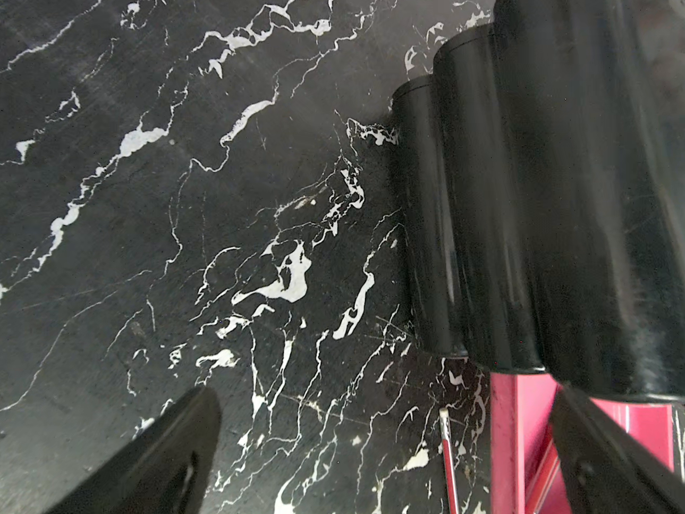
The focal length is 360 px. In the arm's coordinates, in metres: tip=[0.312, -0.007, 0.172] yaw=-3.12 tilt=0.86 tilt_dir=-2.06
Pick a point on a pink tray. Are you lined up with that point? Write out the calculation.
Pink tray: pixel (521, 395)
Spot straight below the gripper: (265, 350)
Offset right in the image ~ 0.119 m
Offset up in the image ~ -0.020 m
Image right, in the arm's axes = (cos(yaw), sin(yaw)) = (cos(-3.12), sin(-3.12)) = (-1.000, -0.022)
Image up, in the arm's axes = (-sin(yaw), cos(yaw)) = (0.022, -1.000)
Move = offset right * image right + offset up * image up = 0.119 * (-1.000, -0.022) + (-0.020) * (0.022, -1.000) = (-0.119, 0.017) m
Goal = tip + move = (0.312, -0.007) + (-0.119, 0.017) = (0.193, 0.010) m
Length of the move = sqrt((-0.119)**2 + 0.017**2) = 0.120 m
Lined up (within 0.02 m)? 0.120 >= 0.02, so no
